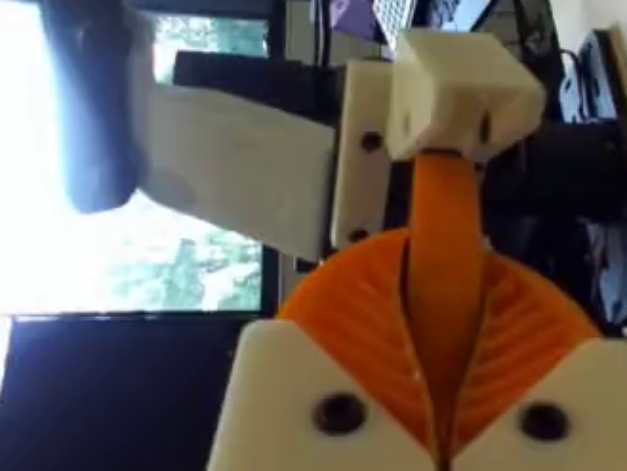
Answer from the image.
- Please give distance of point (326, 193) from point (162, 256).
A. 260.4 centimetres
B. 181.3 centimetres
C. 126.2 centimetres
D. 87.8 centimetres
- A
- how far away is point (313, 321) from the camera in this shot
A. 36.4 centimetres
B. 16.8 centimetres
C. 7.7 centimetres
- B
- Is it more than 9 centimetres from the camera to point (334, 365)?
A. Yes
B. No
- A
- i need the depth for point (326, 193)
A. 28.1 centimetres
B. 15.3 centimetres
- A
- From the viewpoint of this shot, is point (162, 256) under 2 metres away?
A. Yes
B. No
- B
